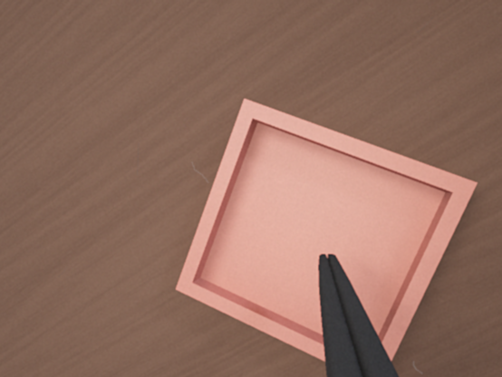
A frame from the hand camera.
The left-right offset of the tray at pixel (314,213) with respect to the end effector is 0.001 m left.
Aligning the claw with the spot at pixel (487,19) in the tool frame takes 0.068 m right and 0.085 m up.
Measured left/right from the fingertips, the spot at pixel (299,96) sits 0.008 m left.
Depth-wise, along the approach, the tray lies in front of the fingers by 0.030 m.
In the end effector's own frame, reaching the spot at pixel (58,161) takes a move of 0.139 m left, 0.019 m up and 0.070 m forward.
